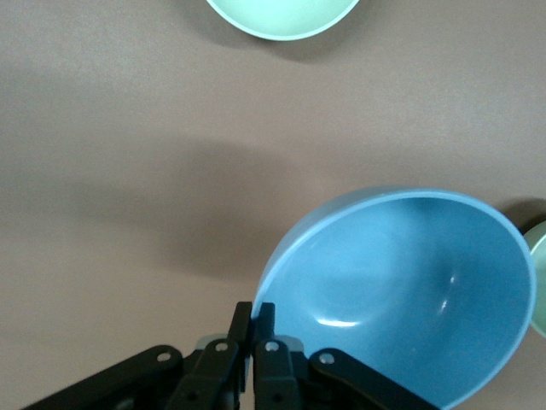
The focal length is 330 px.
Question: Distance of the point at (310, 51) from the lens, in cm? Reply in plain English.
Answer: The estimated depth of the point at (310, 51) from the camera is 28.6 centimetres.

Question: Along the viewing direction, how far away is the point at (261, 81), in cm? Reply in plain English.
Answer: From the viewpoint of this photo, the point at (261, 81) is 29.1 centimetres away.

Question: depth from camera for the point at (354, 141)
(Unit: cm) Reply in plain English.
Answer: The z-distance from the camera to the point at (354, 141) is 31.0 centimetres.

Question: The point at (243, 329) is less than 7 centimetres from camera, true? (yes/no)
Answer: no

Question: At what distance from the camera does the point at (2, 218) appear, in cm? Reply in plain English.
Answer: The point at (2, 218) lies at roughly 31.1 centimetres from the camera.

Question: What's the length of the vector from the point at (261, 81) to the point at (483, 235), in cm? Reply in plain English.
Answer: Taking depth into account, the point at (261, 81) and the point at (483, 235) are 21.4 centimetres apart.

